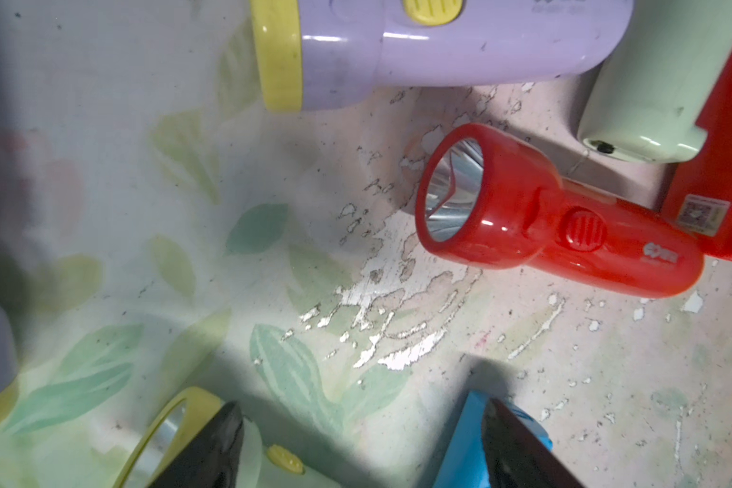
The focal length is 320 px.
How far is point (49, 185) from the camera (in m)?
0.106
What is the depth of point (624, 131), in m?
0.122
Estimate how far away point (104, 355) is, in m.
0.118
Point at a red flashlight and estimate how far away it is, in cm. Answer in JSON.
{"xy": [500, 213], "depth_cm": 9.6}
